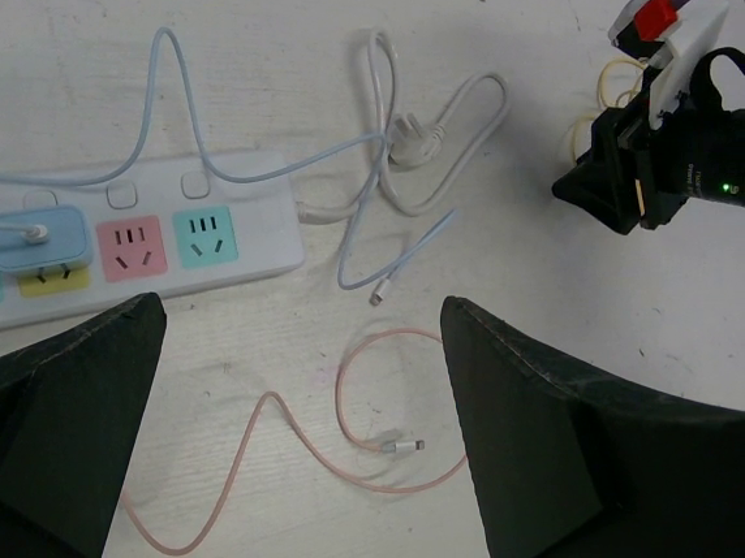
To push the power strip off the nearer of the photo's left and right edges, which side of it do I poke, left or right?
Right.
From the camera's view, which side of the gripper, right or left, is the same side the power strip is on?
Left.
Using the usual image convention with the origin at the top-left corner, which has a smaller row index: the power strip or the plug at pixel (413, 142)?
The plug.
